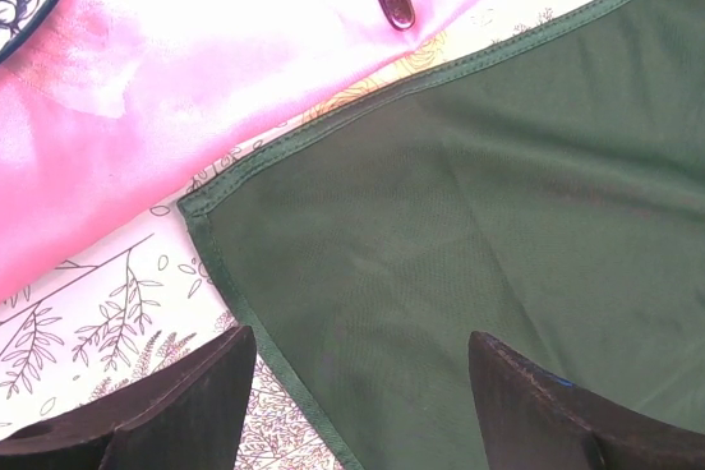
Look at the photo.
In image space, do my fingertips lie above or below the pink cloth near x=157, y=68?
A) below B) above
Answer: A
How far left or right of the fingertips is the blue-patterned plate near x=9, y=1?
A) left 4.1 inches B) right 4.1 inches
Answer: A
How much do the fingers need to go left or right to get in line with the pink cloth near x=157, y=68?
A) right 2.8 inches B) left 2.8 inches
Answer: B
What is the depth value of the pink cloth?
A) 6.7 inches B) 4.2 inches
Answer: A
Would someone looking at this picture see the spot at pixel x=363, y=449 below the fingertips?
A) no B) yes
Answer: B
